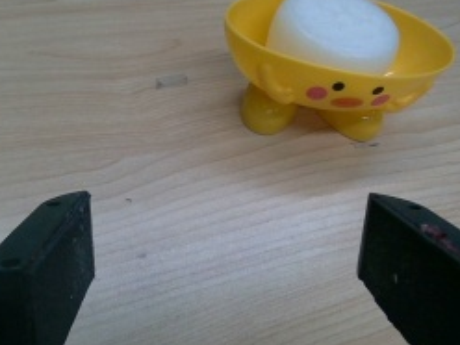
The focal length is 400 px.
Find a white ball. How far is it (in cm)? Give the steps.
Location: (332, 30)
Opposite edges: (277, 14), (398, 44)
Size in the image = sqrt((398 - 277)^2 + (44 - 14)^2) = 125 px
True size ≈ 6.2 cm
Distance = focal length * true size / size in the image = 400 * 6.2 / 125 = 19.8 cm
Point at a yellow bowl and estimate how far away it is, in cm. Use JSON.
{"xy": [292, 82], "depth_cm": 19.9}
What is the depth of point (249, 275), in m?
0.187
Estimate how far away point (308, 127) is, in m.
0.248
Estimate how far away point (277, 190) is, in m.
0.217
